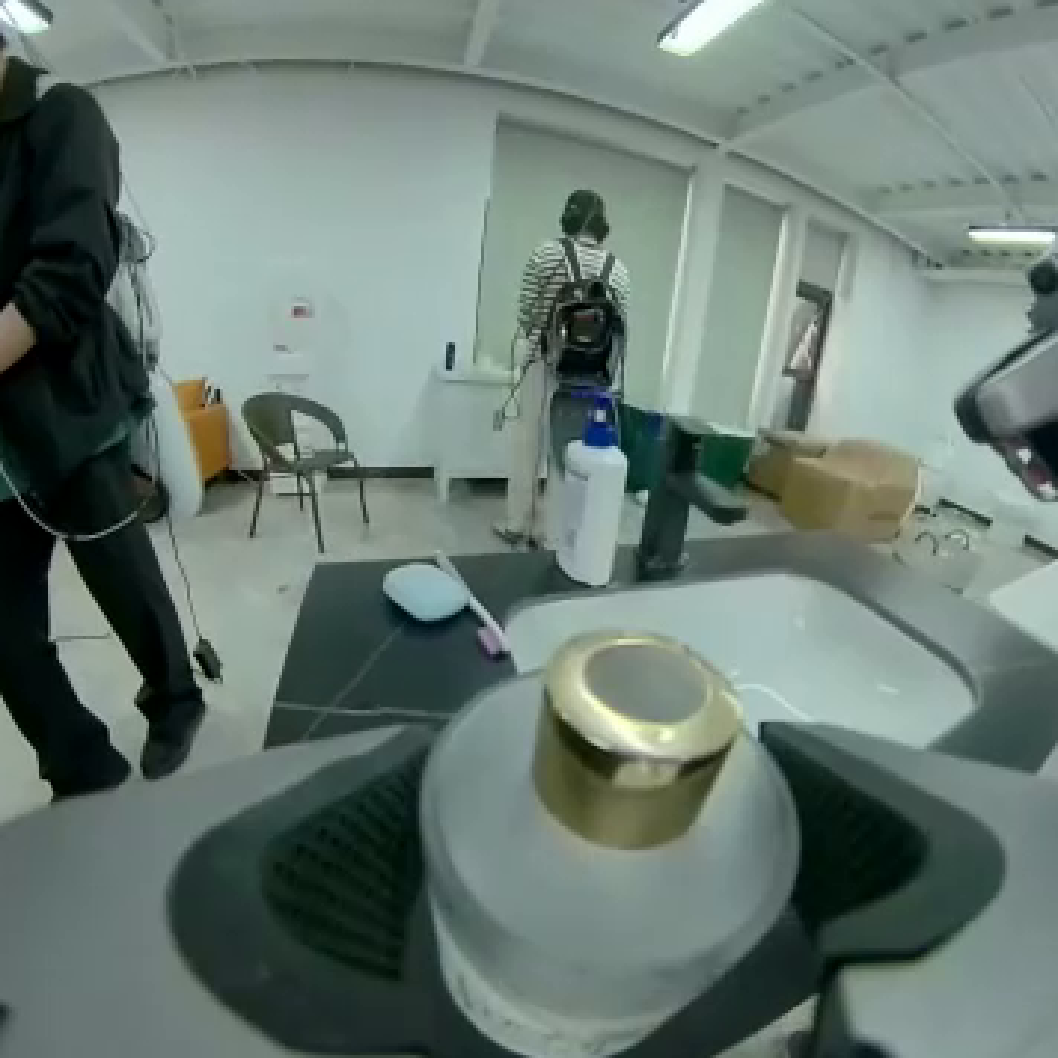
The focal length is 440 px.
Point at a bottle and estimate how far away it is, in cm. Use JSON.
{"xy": [589, 468], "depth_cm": 43.1}
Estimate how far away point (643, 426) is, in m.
2.899
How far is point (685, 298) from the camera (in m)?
3.201
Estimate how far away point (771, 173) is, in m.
3.002
